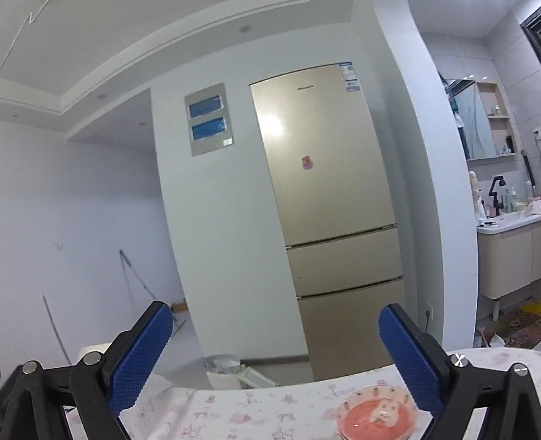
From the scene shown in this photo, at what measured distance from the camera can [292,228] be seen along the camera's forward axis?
1152mm

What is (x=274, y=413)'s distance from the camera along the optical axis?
0.416 m

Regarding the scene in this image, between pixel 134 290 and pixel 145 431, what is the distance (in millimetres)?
2773

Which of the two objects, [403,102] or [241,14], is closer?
[403,102]

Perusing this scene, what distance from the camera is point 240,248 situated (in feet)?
5.707

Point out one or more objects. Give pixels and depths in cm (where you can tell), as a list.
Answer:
- white bin (228, 370): 149.5 cm
- black tap (495, 193)
- grey wall panel (208, 119): 172.7 cm
- vanity cabinet (520, 252)
- small pink sticker (308, 162): 112.2 cm
- mirror (469, 120)

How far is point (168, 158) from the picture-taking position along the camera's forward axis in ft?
5.921

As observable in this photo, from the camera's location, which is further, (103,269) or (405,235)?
(103,269)

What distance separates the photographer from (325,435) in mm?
328

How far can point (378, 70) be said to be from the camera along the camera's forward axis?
1364 mm

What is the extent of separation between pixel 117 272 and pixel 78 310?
72.8cm

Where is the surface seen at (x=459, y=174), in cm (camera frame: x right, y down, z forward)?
(95.7, -24.5, 103.6)

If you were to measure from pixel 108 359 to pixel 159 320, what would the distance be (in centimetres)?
3.1

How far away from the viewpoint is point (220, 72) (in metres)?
1.695

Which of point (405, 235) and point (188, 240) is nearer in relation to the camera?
point (405, 235)

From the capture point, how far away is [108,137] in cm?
248.8

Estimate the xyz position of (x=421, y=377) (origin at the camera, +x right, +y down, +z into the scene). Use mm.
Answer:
(53, 54, 66)

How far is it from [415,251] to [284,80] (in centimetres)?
129.5
